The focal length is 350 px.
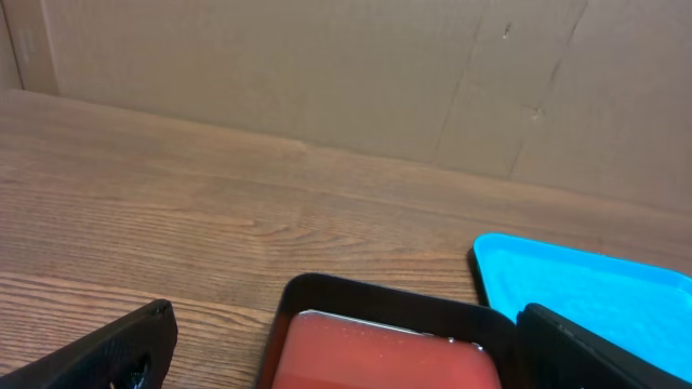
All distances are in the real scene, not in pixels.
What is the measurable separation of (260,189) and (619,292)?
0.443 m

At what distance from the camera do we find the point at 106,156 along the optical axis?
446 millimetres

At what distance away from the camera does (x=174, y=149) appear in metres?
0.494

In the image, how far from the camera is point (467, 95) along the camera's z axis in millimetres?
565

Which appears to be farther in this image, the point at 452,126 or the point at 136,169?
the point at 452,126

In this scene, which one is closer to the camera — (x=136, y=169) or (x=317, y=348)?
(x=317, y=348)

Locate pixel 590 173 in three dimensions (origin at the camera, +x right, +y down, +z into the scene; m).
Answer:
(0.437, -0.040, 0.625)

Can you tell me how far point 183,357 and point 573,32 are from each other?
0.636m

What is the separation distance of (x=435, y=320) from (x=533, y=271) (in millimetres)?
183

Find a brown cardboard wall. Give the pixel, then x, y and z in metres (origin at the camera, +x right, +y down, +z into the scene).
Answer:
(323,75), at (-0.038, -0.191, 0.556)

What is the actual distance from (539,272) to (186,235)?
1.279 feet

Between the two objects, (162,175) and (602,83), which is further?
(602,83)

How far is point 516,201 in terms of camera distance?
56.1 cm

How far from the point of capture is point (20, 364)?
0.725 ft

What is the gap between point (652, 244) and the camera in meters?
0.520

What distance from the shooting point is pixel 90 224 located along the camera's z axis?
33.9 centimetres

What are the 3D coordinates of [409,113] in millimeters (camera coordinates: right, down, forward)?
(102, -136, 582)

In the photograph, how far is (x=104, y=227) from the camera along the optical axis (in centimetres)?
33.8
